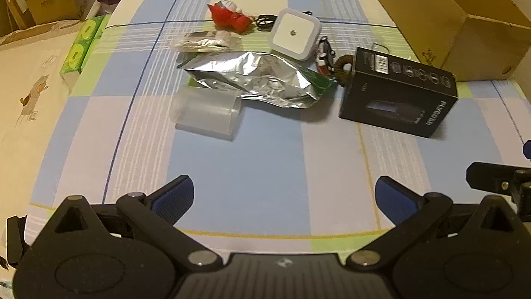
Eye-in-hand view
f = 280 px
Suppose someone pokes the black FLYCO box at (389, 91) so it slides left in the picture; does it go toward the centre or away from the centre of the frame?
Toward the centre.
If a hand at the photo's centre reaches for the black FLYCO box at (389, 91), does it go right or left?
Right.
